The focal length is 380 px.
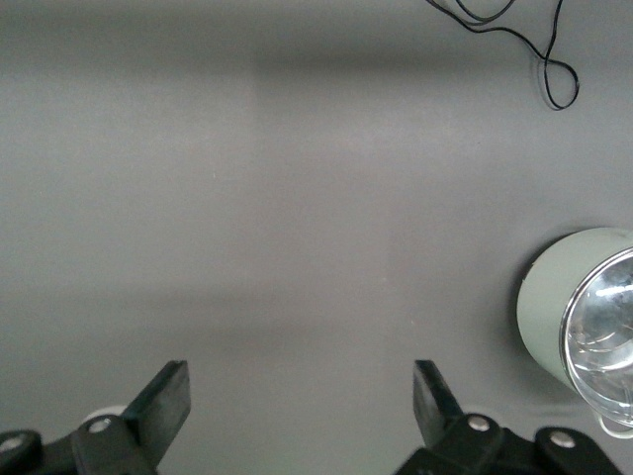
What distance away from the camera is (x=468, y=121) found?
57.3cm

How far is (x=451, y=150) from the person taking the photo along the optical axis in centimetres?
57.9

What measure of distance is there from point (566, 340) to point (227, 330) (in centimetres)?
48.5

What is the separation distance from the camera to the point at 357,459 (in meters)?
0.66

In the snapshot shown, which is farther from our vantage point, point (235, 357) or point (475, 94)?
point (235, 357)

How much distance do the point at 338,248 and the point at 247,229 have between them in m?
0.15

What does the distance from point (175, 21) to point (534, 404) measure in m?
0.83

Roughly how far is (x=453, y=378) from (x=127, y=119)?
0.66 m

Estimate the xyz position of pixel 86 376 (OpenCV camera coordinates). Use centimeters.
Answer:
(-39.1, 23.1, 63.7)

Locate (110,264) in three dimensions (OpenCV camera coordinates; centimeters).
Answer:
(-33.5, 4.1, 61.0)

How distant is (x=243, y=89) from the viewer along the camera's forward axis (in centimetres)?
56.9

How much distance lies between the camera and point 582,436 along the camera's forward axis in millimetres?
98

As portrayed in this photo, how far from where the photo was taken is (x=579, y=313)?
0.56 meters

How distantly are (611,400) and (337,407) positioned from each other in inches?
15.30

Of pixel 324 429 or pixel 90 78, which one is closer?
pixel 90 78

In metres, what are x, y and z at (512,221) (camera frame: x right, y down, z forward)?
(0.302, -0.028, 0.593)

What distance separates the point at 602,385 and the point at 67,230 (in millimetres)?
822

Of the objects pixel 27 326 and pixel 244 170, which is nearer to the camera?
pixel 244 170

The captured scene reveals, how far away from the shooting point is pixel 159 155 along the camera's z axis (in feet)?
1.92

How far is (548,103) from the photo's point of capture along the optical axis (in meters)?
0.57

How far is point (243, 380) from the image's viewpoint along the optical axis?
2.087ft
